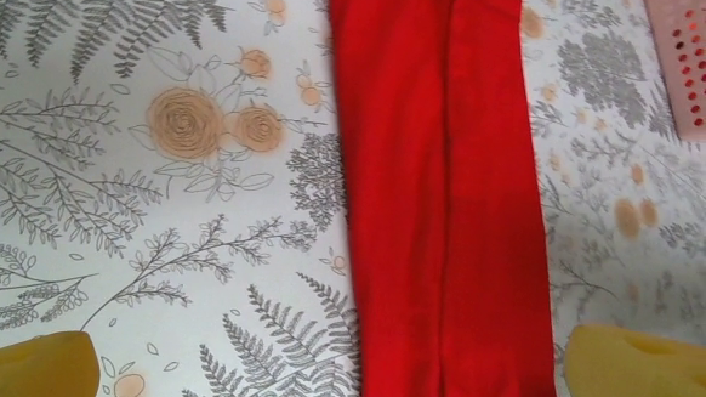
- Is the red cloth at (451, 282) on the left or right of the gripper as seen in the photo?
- Right
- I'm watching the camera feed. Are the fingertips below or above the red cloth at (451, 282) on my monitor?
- Below
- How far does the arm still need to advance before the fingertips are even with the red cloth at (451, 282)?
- 0.176 meters
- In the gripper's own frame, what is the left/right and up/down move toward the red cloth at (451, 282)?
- 0.082 meters right, 0.123 meters down
